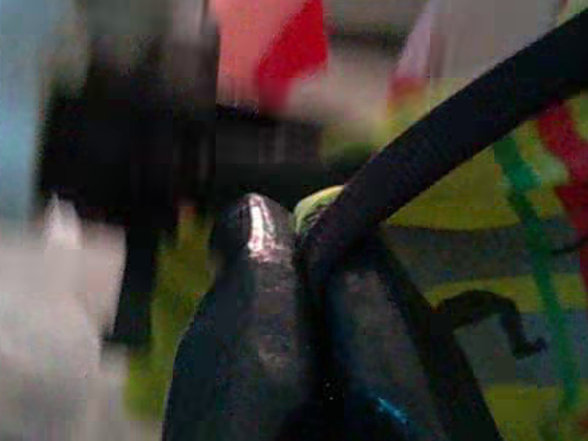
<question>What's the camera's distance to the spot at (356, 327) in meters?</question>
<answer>0.06 meters.</answer>
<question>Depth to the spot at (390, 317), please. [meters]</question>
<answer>0.06 meters.</answer>
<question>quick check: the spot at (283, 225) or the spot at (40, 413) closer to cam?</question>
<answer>The spot at (283, 225).</answer>
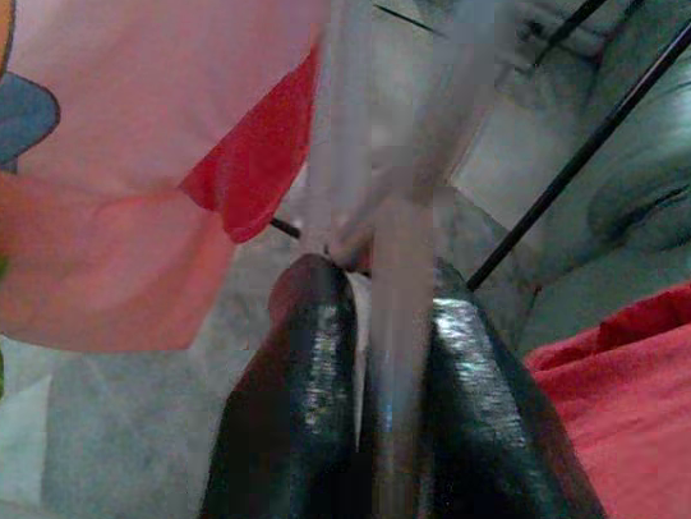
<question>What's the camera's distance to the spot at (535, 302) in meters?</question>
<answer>0.87 meters.</answer>
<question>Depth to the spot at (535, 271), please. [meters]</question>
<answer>0.93 meters.</answer>
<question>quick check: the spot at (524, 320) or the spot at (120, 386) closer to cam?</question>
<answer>The spot at (120, 386).</answer>
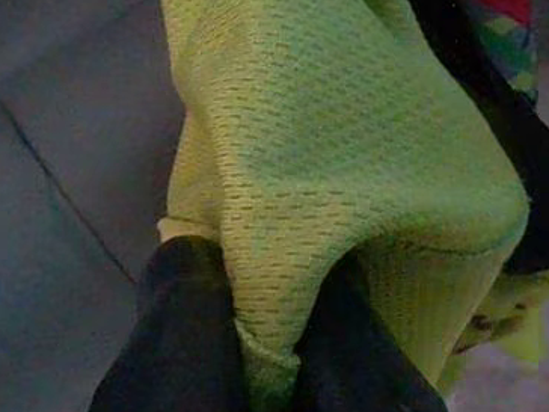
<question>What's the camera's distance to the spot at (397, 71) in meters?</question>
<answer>0.08 meters.</answer>
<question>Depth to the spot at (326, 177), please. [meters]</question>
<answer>0.07 meters.</answer>
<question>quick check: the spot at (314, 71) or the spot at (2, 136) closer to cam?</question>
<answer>The spot at (314, 71).</answer>
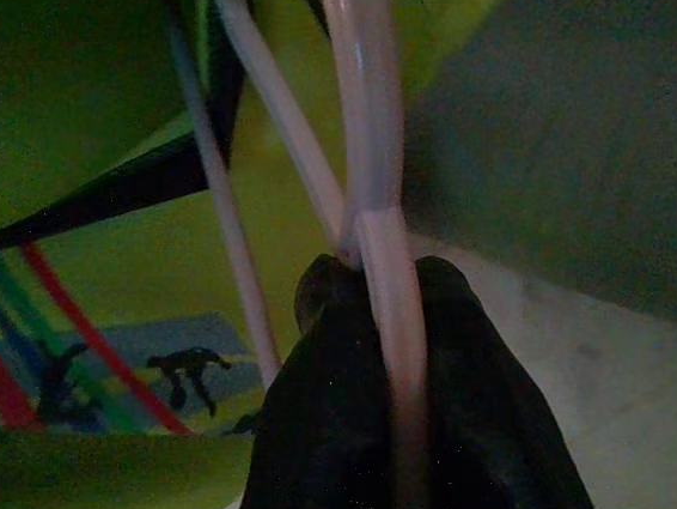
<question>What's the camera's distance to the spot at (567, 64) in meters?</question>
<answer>0.38 meters.</answer>
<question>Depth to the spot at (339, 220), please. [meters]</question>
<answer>0.08 meters.</answer>
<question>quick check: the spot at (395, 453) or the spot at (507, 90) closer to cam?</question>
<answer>The spot at (395, 453).</answer>
